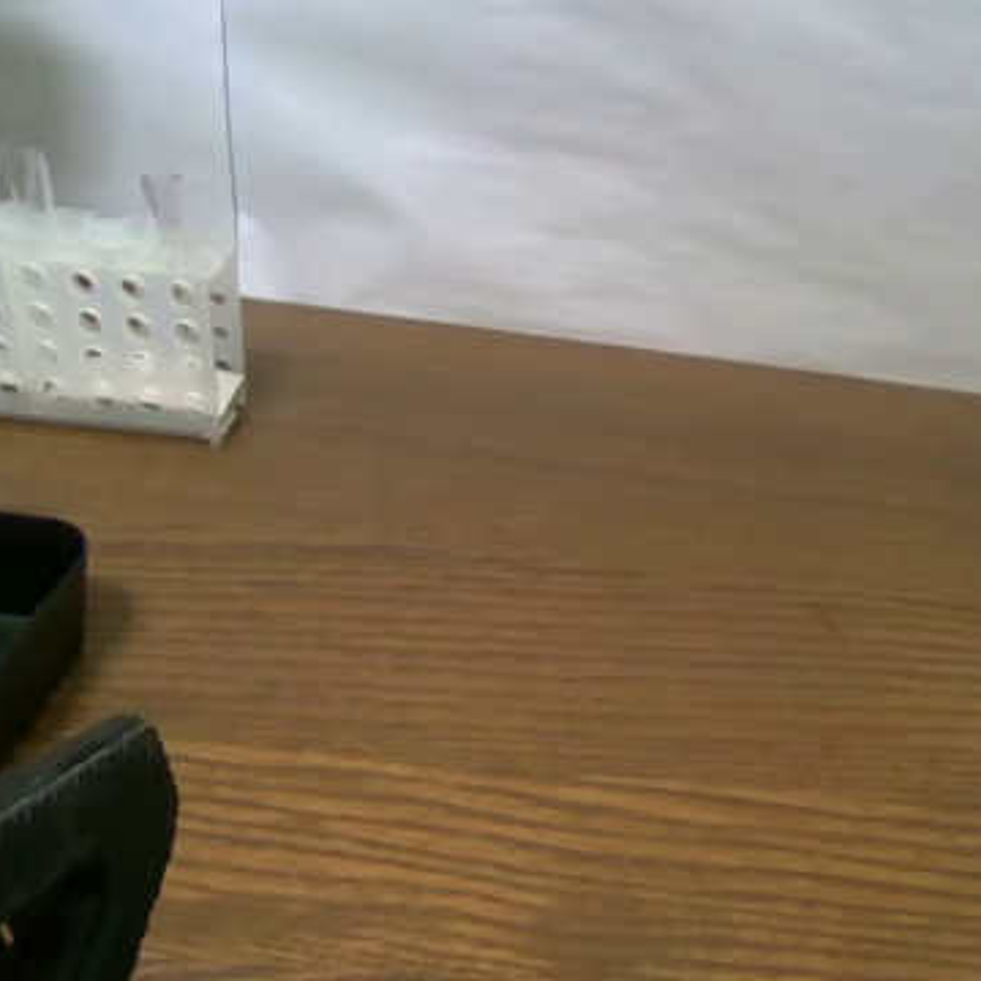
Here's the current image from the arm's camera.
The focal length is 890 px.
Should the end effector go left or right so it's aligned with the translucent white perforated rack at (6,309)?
Left
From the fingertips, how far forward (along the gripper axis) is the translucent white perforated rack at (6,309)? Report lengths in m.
Approximately 0.305 metres
